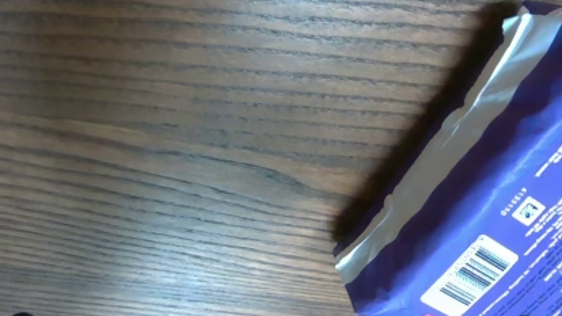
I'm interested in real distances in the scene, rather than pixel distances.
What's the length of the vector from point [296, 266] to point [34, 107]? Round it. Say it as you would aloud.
thirteen centimetres
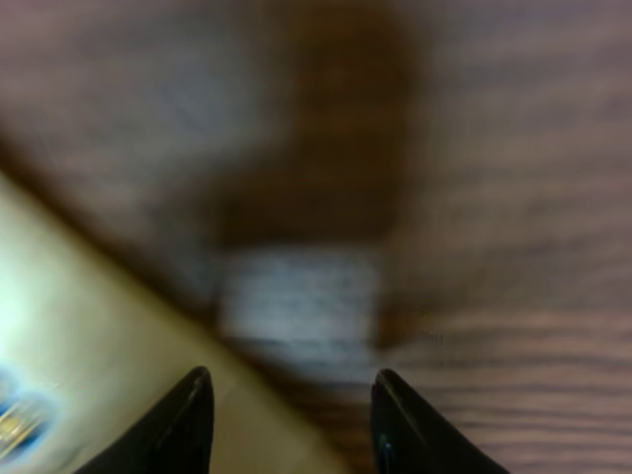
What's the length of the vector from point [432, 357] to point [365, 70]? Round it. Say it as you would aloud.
seven centimetres
